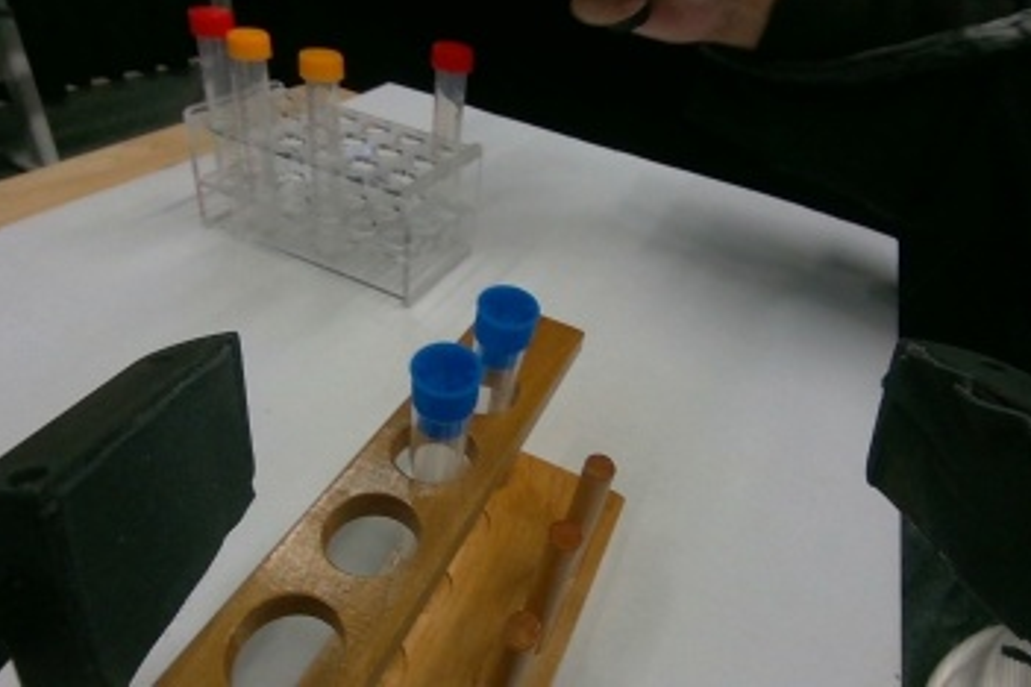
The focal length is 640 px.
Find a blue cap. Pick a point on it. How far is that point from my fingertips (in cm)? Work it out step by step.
Where the fingertips would meet: pixel (557, 372), depth ≈ 11.2 cm
Blue cap: pixel (506, 321), depth ≈ 16.4 cm
Forward = object depth - fingertip depth = 16.4 - 11.2 = 5.2 cm
Right of the fingertips ≈ -0.8 cm
Down from the fingertips ≈ -1.0 cm
Distance = √(forward² + right² + down²) = √(5.2² + (-0.8)² + (-1.0)²) = 5.4 cm
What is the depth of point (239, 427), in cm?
8.2
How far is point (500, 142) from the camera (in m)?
0.576
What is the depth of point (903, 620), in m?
0.243
